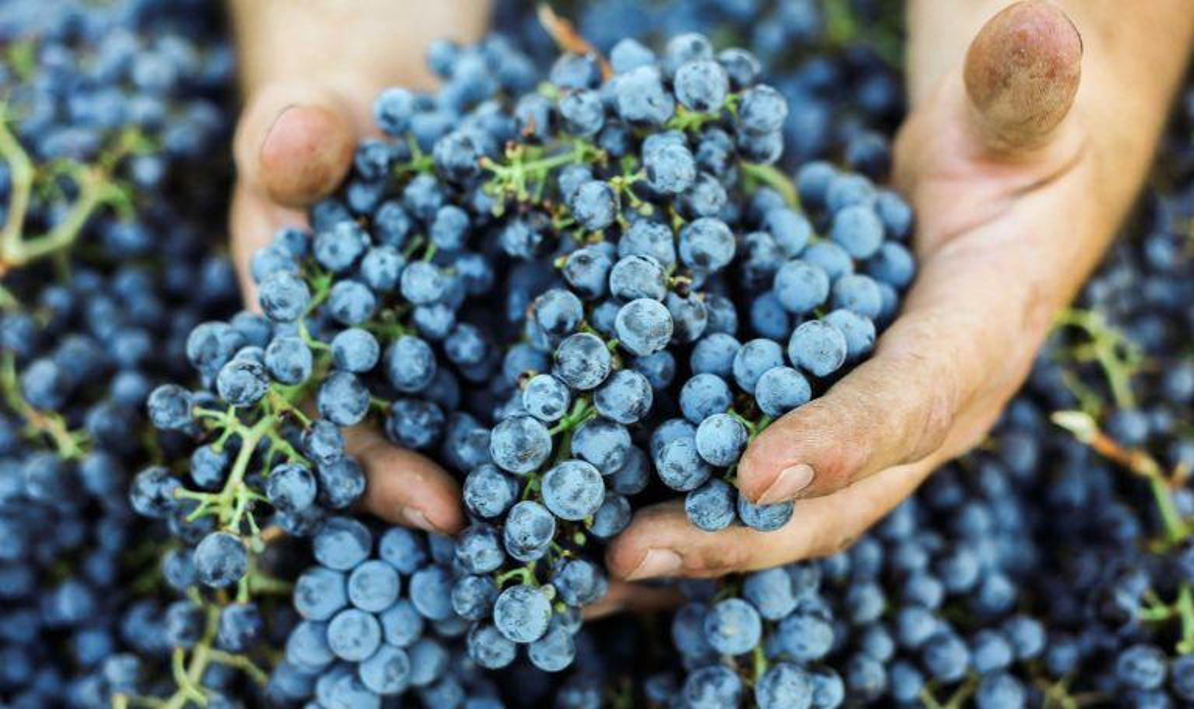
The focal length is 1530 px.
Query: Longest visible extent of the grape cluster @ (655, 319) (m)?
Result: Around 0.14 m, longest side.
